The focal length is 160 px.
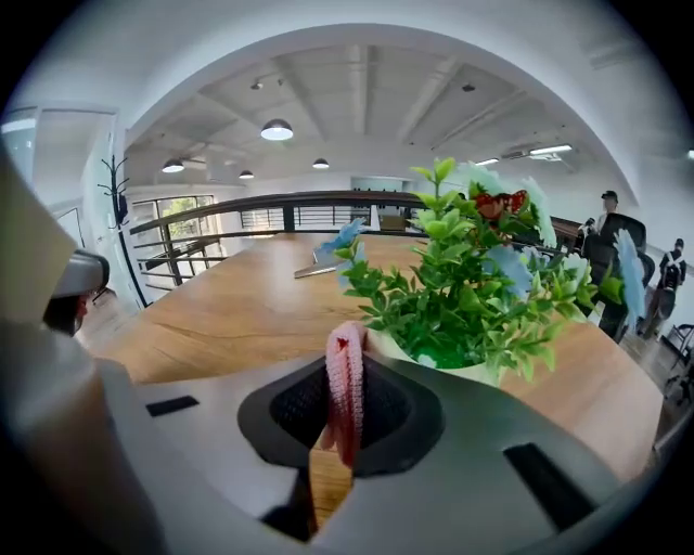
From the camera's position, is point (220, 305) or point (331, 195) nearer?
point (220, 305)

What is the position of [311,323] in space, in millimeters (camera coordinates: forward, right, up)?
(221, -50, -70)

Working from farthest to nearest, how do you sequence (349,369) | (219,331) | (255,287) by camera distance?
(255,287), (219,331), (349,369)

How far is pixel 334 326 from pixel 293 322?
0.193ft

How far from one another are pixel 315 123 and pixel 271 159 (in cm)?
213.0

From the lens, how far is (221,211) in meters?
0.93

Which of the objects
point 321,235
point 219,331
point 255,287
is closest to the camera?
point 219,331

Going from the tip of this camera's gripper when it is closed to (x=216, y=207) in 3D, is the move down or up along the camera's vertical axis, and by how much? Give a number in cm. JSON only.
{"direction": "up", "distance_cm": 50.4}

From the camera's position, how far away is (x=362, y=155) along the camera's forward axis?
16.909 feet

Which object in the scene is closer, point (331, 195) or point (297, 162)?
point (331, 195)

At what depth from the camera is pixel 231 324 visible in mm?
205

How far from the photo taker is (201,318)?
0.21m

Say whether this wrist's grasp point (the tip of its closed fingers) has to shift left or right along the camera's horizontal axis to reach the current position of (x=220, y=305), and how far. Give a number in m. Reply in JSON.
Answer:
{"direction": "left", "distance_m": 0.216}

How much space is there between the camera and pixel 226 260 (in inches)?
17.70

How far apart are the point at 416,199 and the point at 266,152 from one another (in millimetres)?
6185

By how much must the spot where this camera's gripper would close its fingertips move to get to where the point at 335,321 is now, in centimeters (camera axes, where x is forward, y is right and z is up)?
(12.0, -1.0, -1.5)

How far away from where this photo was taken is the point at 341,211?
20.428 ft

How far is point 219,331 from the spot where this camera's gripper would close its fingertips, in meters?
0.19

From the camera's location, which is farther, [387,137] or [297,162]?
[297,162]

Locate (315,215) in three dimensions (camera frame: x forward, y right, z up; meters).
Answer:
(6.002, -1.240, 2.208)

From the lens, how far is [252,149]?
4.16 m

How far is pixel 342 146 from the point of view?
4849 mm

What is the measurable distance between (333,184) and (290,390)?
6.80m

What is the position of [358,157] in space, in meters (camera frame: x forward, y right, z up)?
(5.247, 0.388, 4.184)

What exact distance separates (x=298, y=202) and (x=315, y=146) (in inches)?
220.48

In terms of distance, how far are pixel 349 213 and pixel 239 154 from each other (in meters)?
4.50

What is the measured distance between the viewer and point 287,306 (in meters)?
0.26
